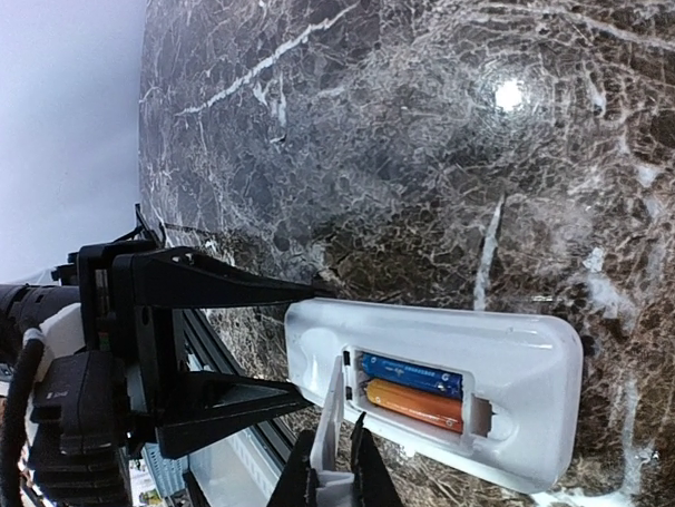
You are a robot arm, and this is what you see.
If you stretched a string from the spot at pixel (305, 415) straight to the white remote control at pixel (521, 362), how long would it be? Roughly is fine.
About 6 inches apart.
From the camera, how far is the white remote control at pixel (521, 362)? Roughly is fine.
Close to 3 inches.
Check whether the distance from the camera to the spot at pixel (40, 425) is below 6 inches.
Yes
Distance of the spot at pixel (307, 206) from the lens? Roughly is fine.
Approximately 7 inches.
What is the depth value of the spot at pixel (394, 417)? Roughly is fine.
Estimated at 5 inches.
